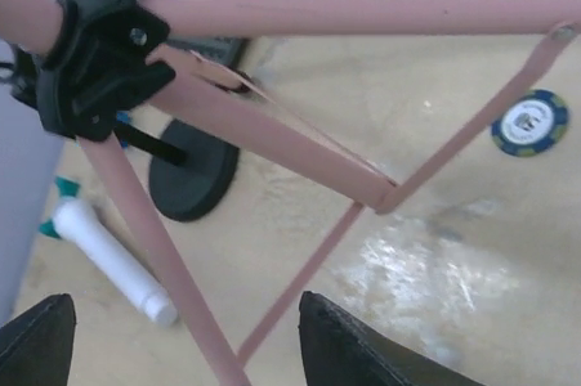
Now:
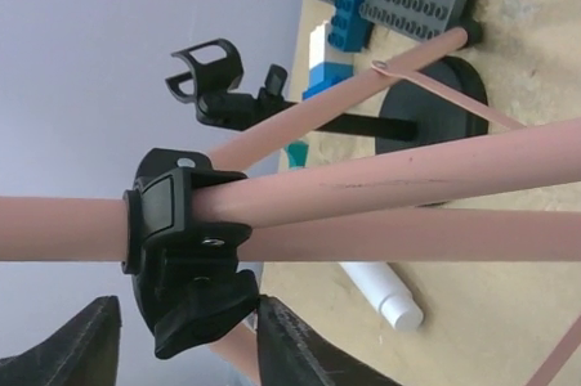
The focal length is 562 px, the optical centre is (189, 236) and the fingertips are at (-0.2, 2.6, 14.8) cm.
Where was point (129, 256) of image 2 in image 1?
[53, 51]
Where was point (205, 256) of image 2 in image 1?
[125, 52]
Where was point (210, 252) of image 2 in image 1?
[130, 50]
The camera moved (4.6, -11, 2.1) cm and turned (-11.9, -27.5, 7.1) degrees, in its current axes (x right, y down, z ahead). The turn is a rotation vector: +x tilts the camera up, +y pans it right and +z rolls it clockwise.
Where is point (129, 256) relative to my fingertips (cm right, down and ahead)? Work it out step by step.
Match in image 1: (53, 51)
Lens distortion: small
Without the rotation = (53, 51) rotated by (11.9, 27.5, -7.1) degrees = (296, -86)
Parallax in y = -86 - 256 = -342 px
Pixels from centre = -86 - 236 = -322 px
Depth = (focal length * move down - pixels from centre * move ahead) / parallax = (562 * (-11) - (-322) * 2.1) / (-342) = (-6182 - (-676.2)) / (-342) = -5505.8 / (-342) = 16.1 cm
Right of the camera = (x - centre x) * depth / focal length = (129 - 189) * 16.1 / 562 = -1.7 cm
Down from the camera = (y - centre y) * depth / focal length = (256 - 236) * 16.1 / 562 = 0.6 cm
Offset = (right, down, depth) - fingertips = (-1.7, 0.6, 16.1) - (-0.2, 2.6, 14.8) = (-1.5, -2.0, 1.3) cm
Is that point where the fingertips would close? no
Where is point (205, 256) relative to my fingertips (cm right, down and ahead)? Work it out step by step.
Match in image 1: (125, 52)
Lens distortion: small
Without the rotation = (125, 52) rotated by (11.9, 27.5, -7.1) degrees = (377, -113)
Parallax in y = -113 - 256 = -369 px
Pixels from centre = -113 - 236 = -349 px
Depth = (focal length * move down - pixels from centre * move ahead) / parallax = (562 * (-11) - (-349) * 2.1) / (-369) = (-6182 - (-732.9)) / (-369) = -5449.1 / (-369) = 14.8 cm
Right of the camera = (x - centre x) * depth / focal length = (205 - 189) * 14.8 / 562 = 0.4 cm
Down from the camera = (y - centre y) * depth / focal length = (256 - 236) * 14.8 / 562 = 0.5 cm
Offset = (right, down, depth) - fingertips = (0.4, 0.5, 14.8) - (-0.2, 2.6, 14.8) = (0.6, -2.1, 0.0) cm
Is that point where the fingertips would close? no
